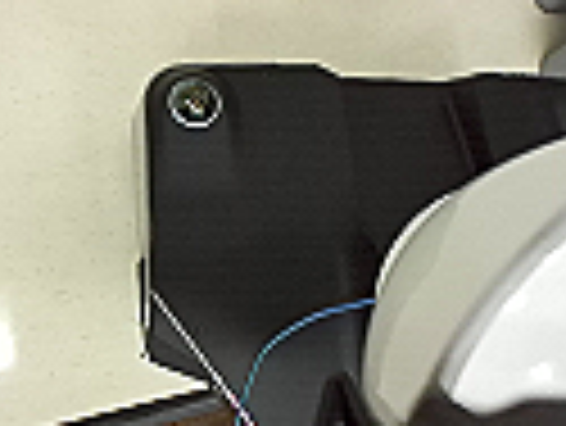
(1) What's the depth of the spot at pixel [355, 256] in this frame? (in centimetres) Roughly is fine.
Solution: 43 centimetres, roughly.
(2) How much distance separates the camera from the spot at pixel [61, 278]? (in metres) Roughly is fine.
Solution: About 0.67 metres from the camera.
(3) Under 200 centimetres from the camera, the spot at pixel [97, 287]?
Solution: Yes
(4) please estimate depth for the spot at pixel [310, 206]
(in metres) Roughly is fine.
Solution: That's 0.44 metres.
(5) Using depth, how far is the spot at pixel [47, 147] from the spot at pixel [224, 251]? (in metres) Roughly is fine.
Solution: Approximately 0.46 metres.
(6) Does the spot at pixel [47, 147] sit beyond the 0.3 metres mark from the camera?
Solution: Yes
